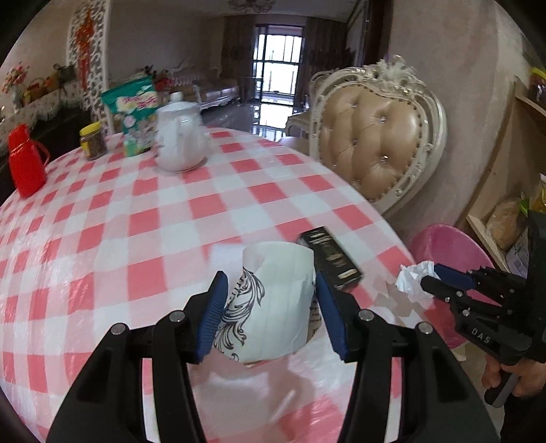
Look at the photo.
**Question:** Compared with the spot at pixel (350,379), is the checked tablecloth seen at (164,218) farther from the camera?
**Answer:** yes

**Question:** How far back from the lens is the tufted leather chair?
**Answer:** 534 mm

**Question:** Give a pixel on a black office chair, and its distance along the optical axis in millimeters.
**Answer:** no black office chair visible

